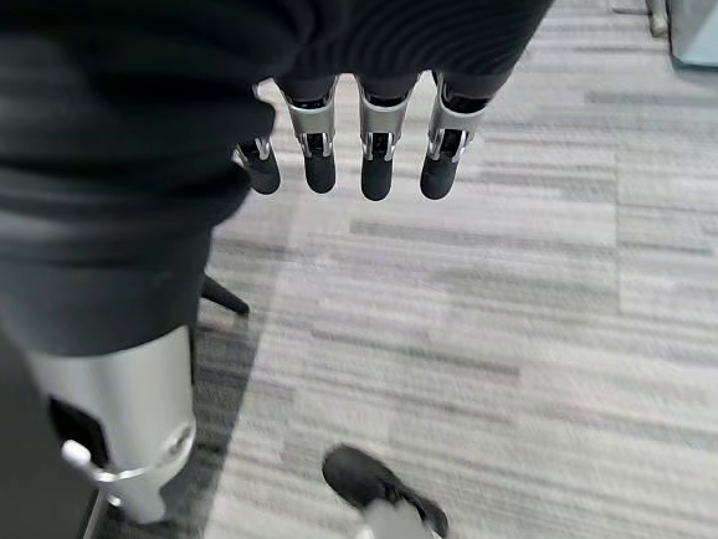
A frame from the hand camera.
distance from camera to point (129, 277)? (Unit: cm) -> Around 6.0 centimeters.
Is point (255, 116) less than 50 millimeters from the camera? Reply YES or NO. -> NO.
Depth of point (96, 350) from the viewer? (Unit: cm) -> I'd say 6.1 centimeters.
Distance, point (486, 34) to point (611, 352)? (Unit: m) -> Roughly 0.612 meters.
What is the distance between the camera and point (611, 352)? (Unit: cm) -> It's about 56.9 centimeters away.
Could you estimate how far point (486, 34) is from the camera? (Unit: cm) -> Somewhere near 8.3 centimeters.
